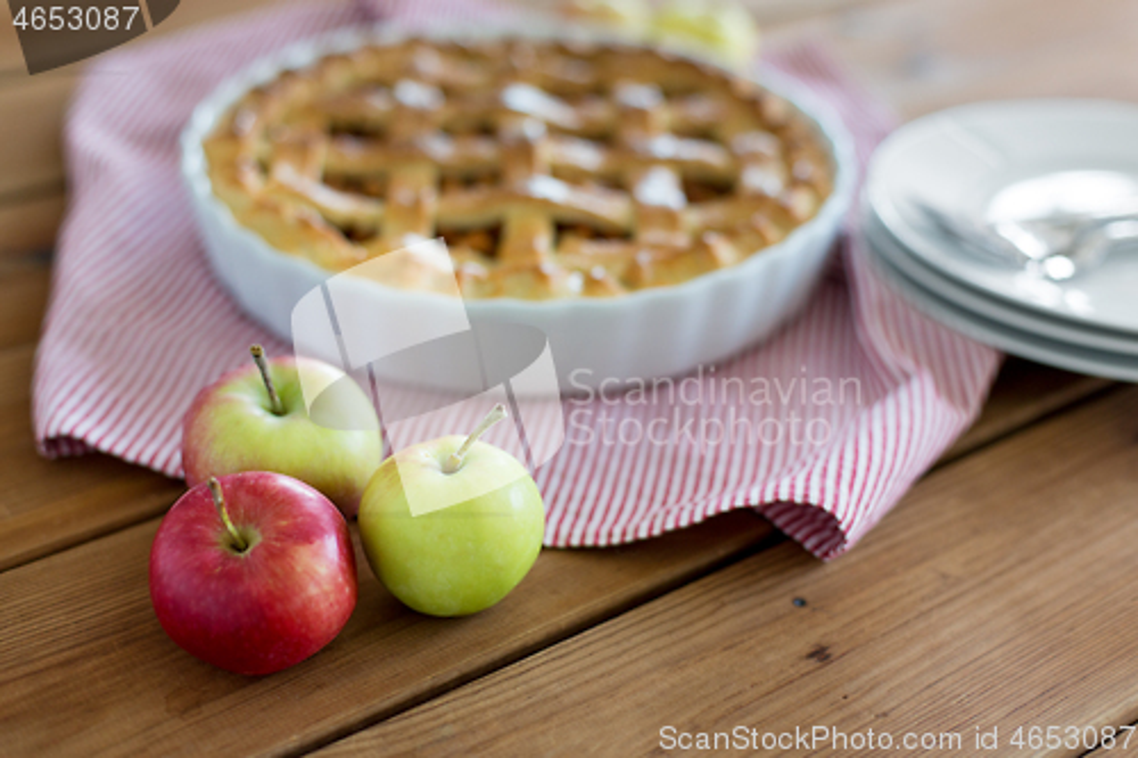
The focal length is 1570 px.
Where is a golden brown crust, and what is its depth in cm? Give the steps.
Location: (520, 162)
Opposite edges: (205, 153), (829, 176)
Size in the image = √((829 − 205)² + (176 − 153)²) = 624 px
True size ≈ 28.9 cm
Depth = focal length × true size / size in the image = 1570 × 28.9 / 624 = 72.7 cm
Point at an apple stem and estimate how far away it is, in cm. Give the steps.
Location: (472, 440)
Opposite edges: (444, 472), (504, 406)
Size in the image = √((504 − 444)² + (472 − 406)²) = 89 px
True size ≈ 2.9 cm
Depth = focal length × true size / size in the image = 1570 × 2.9 / 89 = 51.2 cm
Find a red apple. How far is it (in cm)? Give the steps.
Location: (253, 572)
Opposite edges: (151, 579), (353, 565)
Size in the image = √((353 − 151)² + (579 − 565)²) = 202 px
True size ≈ 6.4 cm
Depth = focal length × true size / size in the image = 1570 × 6.4 / 202 = 49.7 cm
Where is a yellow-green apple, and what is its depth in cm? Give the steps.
Location: (451, 524)
Opposite edges: (388, 588), (515, 458)
Size in the image = √((515 − 388)² + (588 − 458)²) = 182 px
True size ≈ 5.9 cm
Depth = focal length × true size / size in the image = 1570 × 5.9 / 182 = 50.9 cm
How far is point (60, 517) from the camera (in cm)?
56.5
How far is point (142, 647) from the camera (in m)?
0.513
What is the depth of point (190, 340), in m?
0.663
